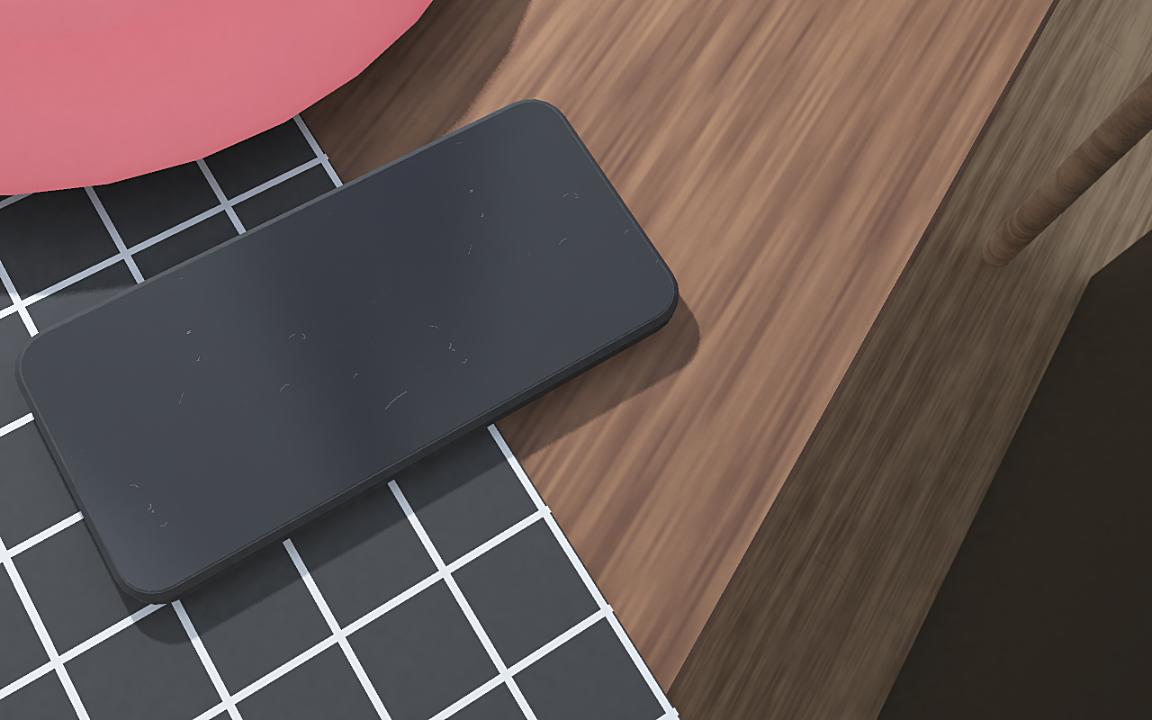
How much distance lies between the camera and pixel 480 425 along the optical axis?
0.899 feet

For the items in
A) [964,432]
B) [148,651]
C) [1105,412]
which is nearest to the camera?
[148,651]

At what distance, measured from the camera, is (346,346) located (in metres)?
0.276

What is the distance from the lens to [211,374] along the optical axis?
0.887 ft

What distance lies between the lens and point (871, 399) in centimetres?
97.0

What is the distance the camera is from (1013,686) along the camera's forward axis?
675 millimetres

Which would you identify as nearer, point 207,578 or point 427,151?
point 207,578

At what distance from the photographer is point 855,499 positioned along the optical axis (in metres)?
0.939

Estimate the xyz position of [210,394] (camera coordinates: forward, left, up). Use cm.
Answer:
(26.9, 8.5, -0.8)

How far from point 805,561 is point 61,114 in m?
0.739

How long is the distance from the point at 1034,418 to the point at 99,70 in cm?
82.7

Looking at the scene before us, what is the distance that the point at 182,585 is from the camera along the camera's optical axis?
254 mm

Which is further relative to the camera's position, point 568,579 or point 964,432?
point 964,432

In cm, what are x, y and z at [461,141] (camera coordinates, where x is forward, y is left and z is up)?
(29.7, 3.0, 5.6)

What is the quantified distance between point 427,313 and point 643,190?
70 millimetres

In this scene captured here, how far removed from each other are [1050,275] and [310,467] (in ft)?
2.977

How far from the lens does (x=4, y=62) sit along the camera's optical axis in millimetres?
294
